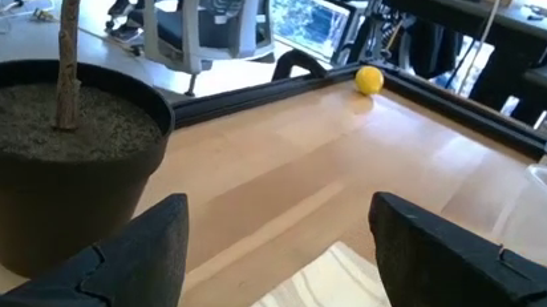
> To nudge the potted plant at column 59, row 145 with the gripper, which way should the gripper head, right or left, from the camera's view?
left
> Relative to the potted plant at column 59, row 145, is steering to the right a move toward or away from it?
away from
